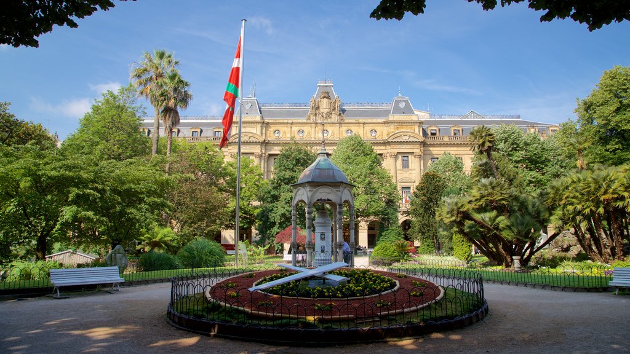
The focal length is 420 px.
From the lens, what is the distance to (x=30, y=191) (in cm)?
1594

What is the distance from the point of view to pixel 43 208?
15.8 metres

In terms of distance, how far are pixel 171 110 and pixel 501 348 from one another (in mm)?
27474

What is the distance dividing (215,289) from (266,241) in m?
25.9

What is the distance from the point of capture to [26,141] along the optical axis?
27.4 m

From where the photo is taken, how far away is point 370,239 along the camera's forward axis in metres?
56.2

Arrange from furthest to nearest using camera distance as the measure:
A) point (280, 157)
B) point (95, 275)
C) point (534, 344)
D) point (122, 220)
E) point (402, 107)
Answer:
point (402, 107) > point (280, 157) > point (122, 220) > point (95, 275) > point (534, 344)

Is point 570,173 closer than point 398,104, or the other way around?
point 570,173

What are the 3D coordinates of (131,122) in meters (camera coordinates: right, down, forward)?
(-15.02, -4.45, 33.97)

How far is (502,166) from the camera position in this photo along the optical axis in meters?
27.7

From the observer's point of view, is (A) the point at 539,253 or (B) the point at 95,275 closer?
(B) the point at 95,275

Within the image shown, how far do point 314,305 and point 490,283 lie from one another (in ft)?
34.3

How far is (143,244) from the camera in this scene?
24.7 meters

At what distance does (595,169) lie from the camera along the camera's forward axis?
66.3ft

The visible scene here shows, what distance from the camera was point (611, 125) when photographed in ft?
95.7

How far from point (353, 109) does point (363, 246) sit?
18.5 m

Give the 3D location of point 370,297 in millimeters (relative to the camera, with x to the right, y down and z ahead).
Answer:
(1299, 2820, 9688)

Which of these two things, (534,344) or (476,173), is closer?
(534,344)

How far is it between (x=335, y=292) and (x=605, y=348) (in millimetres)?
5232

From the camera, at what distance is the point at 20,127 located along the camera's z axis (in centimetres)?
2738

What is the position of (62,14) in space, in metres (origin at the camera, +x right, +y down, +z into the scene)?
(-4.17, -2.69, 6.86)

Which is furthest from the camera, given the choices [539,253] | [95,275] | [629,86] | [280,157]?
[280,157]

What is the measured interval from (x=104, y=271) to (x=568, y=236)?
24.1 m
